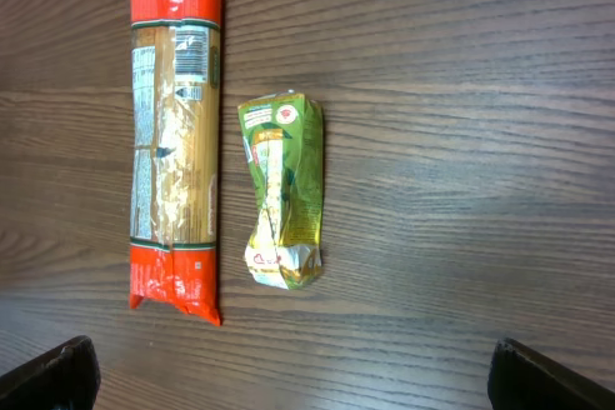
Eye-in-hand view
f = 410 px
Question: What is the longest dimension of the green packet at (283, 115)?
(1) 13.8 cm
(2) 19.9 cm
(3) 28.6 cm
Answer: 1

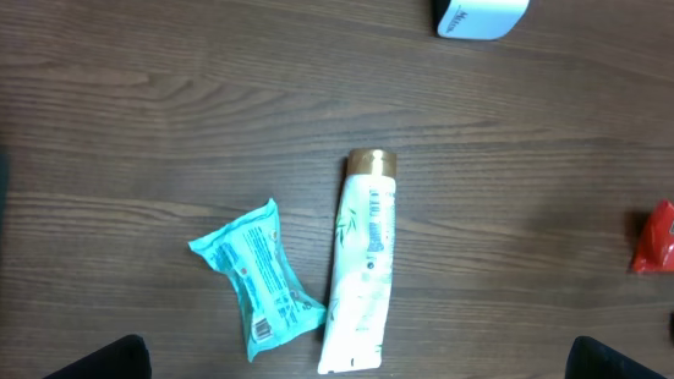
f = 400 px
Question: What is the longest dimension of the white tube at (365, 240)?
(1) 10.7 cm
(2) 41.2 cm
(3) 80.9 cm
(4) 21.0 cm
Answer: 4

